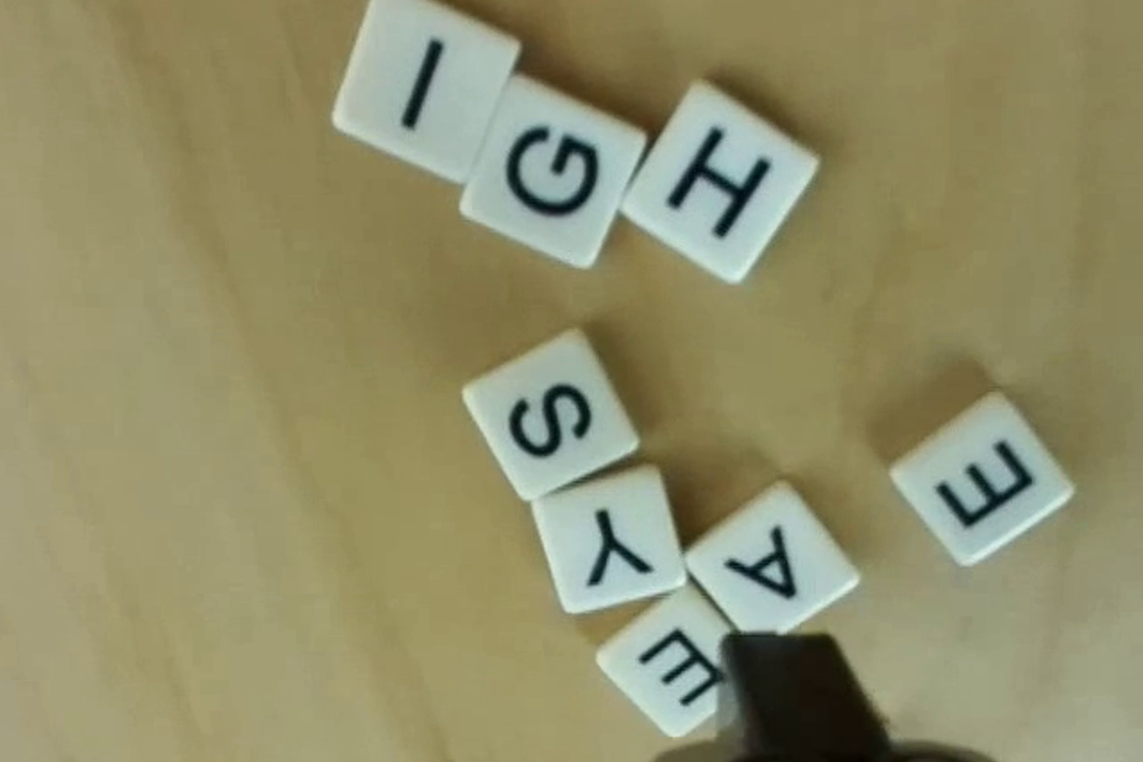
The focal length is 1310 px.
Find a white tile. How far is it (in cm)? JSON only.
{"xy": [428, 70], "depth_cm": 16.3}
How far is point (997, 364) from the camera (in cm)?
17.8
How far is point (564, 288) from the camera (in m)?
0.177
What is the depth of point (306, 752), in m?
0.208
